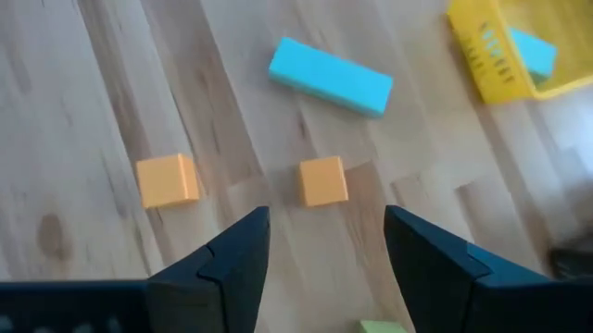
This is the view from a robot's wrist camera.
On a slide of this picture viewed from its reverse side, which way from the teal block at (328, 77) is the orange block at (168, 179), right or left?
Right
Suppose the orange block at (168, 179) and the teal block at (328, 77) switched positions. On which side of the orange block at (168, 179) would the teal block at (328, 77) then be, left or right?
Left
